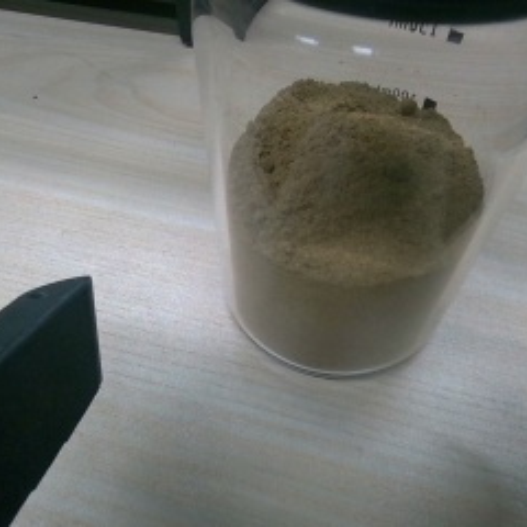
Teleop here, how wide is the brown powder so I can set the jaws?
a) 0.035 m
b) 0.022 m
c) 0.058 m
c) 0.058 m
